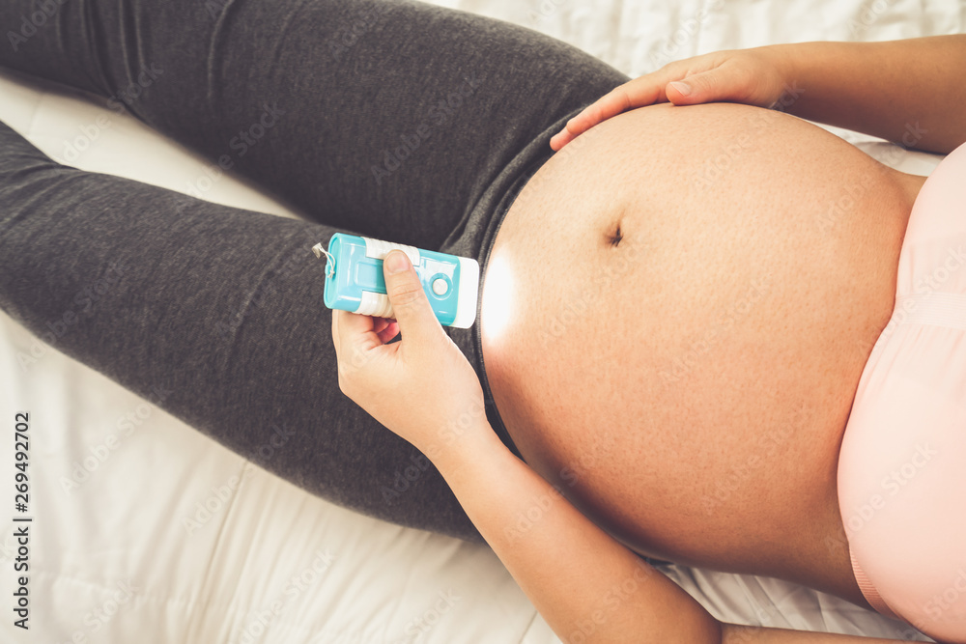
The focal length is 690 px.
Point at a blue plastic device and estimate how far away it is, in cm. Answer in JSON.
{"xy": [370, 283], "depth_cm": 45.7}
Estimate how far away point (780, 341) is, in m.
0.460
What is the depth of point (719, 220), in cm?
48.1
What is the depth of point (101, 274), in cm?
56.3
